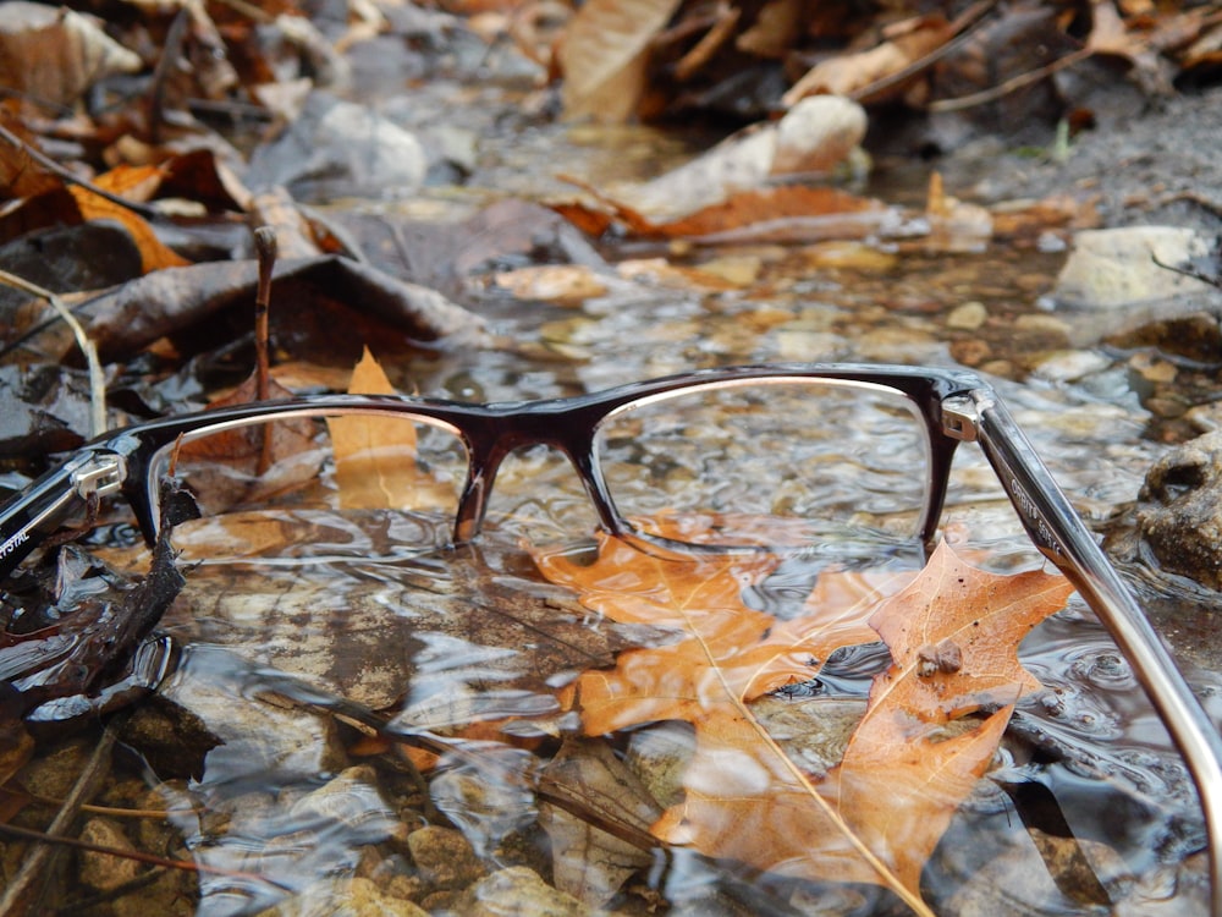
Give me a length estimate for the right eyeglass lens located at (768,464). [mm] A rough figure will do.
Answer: 58 millimeters
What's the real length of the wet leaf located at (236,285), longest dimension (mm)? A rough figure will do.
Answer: 85 millimeters
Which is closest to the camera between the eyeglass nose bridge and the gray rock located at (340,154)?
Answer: The eyeglass nose bridge
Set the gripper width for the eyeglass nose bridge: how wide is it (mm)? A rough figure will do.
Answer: 20 millimeters
